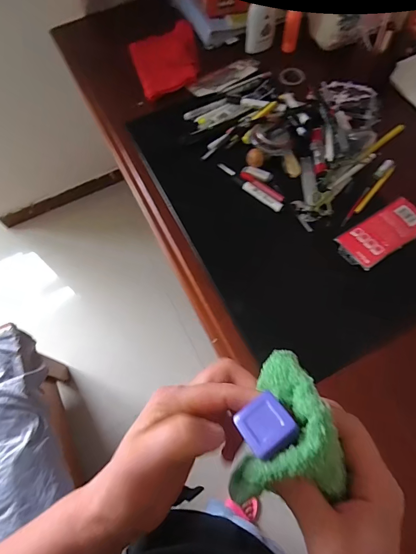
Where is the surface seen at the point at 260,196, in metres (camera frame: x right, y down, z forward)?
(0.102, -0.158, 0.685)

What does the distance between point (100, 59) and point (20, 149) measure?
30.78 inches

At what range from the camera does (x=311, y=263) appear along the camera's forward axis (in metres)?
0.661

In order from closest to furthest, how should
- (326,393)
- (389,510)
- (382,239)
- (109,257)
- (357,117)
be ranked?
(389,510) → (326,393) → (382,239) → (357,117) → (109,257)

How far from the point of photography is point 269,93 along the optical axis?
0.797 m

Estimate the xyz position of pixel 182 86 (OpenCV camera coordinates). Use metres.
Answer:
(-0.060, -0.444, 0.817)

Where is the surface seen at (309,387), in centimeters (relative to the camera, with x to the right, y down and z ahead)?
(6.0, 6.5, 20.7)

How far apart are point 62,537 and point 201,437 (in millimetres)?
108

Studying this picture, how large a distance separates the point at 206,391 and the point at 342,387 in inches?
15.60

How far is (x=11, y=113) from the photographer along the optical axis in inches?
56.10

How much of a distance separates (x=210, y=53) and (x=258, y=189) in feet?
1.481

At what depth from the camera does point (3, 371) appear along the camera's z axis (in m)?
0.887

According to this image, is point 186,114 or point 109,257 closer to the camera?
point 186,114

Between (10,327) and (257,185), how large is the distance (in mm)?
769

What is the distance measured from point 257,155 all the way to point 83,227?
1.335 metres

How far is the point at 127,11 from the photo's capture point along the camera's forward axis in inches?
38.33

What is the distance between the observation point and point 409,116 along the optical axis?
0.759m

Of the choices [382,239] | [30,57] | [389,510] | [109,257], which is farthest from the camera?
[109,257]

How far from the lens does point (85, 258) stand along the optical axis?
6.257 feet

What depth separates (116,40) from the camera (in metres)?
1.003

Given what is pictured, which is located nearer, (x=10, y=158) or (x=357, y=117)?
(x=357, y=117)

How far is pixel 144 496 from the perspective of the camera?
0.196 meters

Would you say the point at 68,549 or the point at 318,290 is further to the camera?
the point at 318,290
